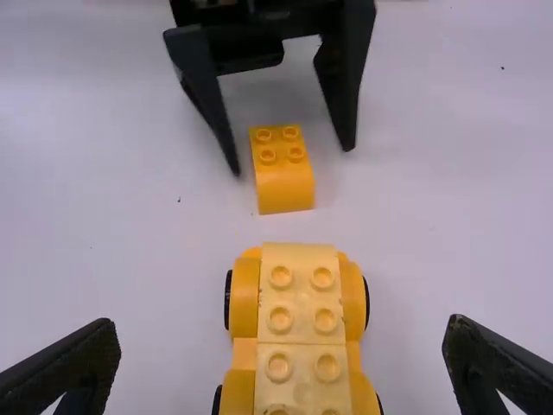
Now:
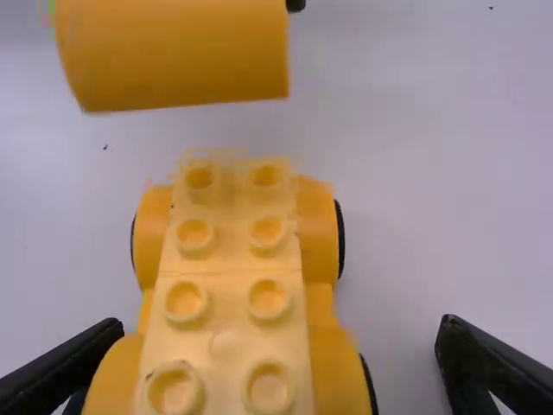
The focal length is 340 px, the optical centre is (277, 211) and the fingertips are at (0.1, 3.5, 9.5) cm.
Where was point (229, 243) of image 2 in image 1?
[301, 324]
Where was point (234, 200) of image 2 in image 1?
[302, 292]
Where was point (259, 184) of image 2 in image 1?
[317, 281]
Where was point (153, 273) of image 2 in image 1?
[246, 332]
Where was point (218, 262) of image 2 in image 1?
[295, 337]
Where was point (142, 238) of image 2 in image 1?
[236, 303]
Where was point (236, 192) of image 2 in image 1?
[302, 286]
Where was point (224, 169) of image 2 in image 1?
[293, 265]
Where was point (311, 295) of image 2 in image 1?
[349, 354]
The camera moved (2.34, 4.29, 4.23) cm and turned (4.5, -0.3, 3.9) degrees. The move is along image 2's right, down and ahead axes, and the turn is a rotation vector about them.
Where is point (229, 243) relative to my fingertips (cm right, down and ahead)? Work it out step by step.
In image 1: (301, 324)
Lens distortion: small
Corrected for the turn = (301, 324) rotated by (-4.5, 0.3, -3.9) degrees = (312, 353)
Parallax in y = 353 - 243 = 110 px
Pixels from centre = 353 - 211 = 142 px
Depth = (focal length * move down - pixels from centre * move ahead) / parallax = (340 * 4.29 - 142 * 4.23) / 110 = (1458.6 - 600.66) / 110 = 857.94 / 110 = 7.8 cm
Right of the camera = (x - centre x) * depth / focal length = (229 - 277) * 7.8 / 340 = -1.1 cm
Down from the camera = (y - centre y) * depth / focal length = (243 - 211) * 7.8 / 340 = 0.7 cm
From the fingertips = (right, down, depth) - fingertips = (-1.1, 0.7, 7.8) - (0.1, 3.5, 9.5) = (-1.2, -2.8, -1.7) cm
Would closing now pinch that exact spot? no
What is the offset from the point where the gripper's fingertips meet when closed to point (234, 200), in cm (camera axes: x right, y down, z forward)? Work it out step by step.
In image 1: (302, 292)
Lens distortion: small
Corrected for the turn = (302, 292) rotated by (-4.5, 0.3, -3.9) degrees = (311, 319)
Parallax in y = 319 - 200 = 119 px
Pixels from centre = 319 - 211 = 108 px
Depth = (focal length * move down - pixels from centre * move ahead) / parallax = (340 * 4.29 - 108 * 4.23) / 119 = (1458.6 - 456.84) / 119 = 1001.76 / 119 = 8.4 cm
Right of the camera = (x - centre x) * depth / focal length = (234 - 277) * 8.4 / 340 = -1.1 cm
Down from the camera = (y - centre y) * depth / focal length = (200 - 211) * 8.4 / 340 = -0.3 cm
From the fingertips = (right, down, depth) - fingertips = (-1.1, -0.3, 8.4) - (0.1, 3.5, 9.5) = (-1.2, -3.8, -1.1) cm
Would closing now pinch that exact spot? no
